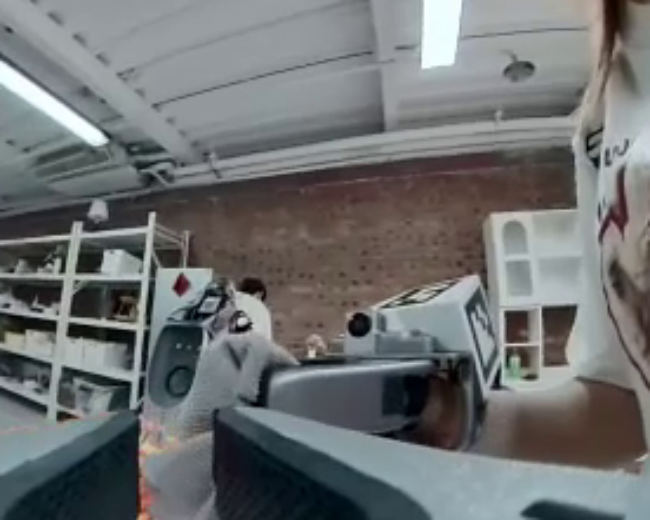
Question: What's the depth to the spot at 255,224?
[1] 3.39 meters [2] 1.95 meters
Answer: 1

Question: Can you tell how far the spot at 486,142 is from the camera?
[1] 2.07 meters [2] 1.42 meters [3] 3.01 meters
Answer: 3

Question: Is the spot at 297,8 nearer the camera than the spot at 48,269, or is it the reverse?
[1] the spot at 297,8 [2] the spot at 48,269
Answer: 1

Question: How far back from the lens is the spot at 366,118?
[1] 3.24 meters [2] 11.13 meters [3] 6.00 meters
Answer: 1

Question: Less than 4.2 meters from the camera: is that where the spot at 316,163 is?
[1] Yes [2] No
Answer: 1

Question: Kindly provide the distance between the spot at 255,224 and the spot at 366,118.
[1] 2.11 meters [2] 0.95 meters [3] 1.42 meters
Answer: 3

Question: Kindly provide the distance between the spot at 45,377 and the spot at 297,8.
[1] 2.71 meters [2] 6.59 meters [3] 4.23 meters
Answer: 3

Question: Any idea how far the spot at 48,269 is from the spot at 486,142?
[1] 8.04 meters [2] 1.43 meters [3] 2.54 meters [4] 4.52 meters
Answer: 4

